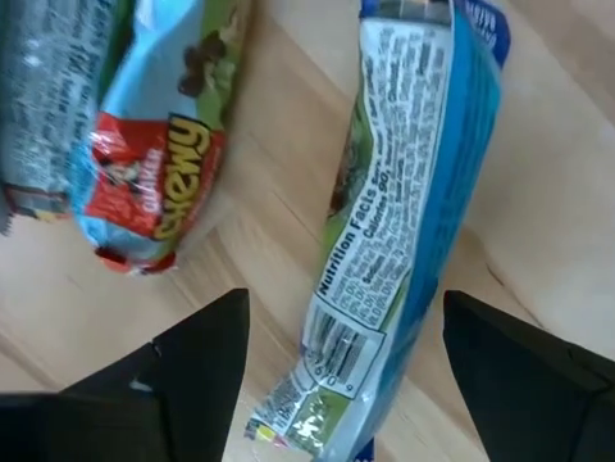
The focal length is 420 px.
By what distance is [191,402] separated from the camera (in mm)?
68

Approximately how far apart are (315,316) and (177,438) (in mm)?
45

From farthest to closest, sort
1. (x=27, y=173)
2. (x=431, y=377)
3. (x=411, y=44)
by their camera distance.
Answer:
(x=431, y=377) > (x=27, y=173) > (x=411, y=44)

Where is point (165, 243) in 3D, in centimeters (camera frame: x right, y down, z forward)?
(-3.7, 0.3, 11.0)

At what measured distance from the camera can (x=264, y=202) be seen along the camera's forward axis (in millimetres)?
120

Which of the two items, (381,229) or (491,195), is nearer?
(381,229)

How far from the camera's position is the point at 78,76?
98mm

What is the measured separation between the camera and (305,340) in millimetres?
104

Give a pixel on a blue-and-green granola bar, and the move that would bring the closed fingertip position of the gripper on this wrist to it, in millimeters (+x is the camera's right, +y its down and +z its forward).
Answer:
(388, 244), offset (7, -17, -19)

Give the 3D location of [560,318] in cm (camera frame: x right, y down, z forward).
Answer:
(7.2, 2.5, 11.7)

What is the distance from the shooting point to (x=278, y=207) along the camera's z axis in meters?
0.120

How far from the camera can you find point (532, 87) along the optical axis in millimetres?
105

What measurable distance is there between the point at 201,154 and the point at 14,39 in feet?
0.151

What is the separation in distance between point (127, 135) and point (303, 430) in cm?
8.7

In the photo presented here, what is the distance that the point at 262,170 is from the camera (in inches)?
4.64

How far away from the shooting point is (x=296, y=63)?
0.360 feet

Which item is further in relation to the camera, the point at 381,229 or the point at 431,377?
the point at 431,377

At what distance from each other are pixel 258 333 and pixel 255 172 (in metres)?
0.050
